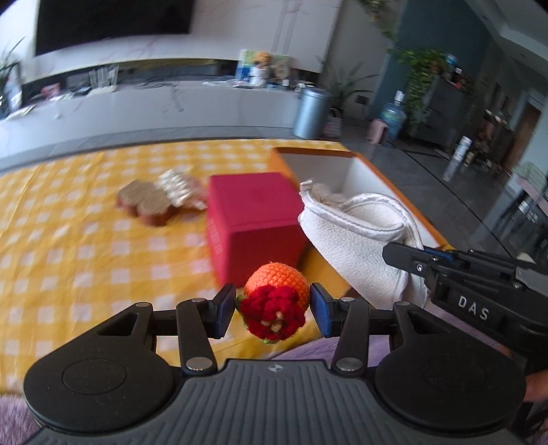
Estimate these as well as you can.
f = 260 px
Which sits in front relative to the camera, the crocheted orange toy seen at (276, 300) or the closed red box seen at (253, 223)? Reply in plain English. The crocheted orange toy.
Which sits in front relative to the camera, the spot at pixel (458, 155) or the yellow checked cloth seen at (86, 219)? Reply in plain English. The yellow checked cloth seen at (86, 219).
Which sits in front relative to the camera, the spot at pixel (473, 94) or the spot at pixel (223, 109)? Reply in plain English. The spot at pixel (223, 109).
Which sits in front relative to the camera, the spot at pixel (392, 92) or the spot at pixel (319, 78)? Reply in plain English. The spot at pixel (319, 78).
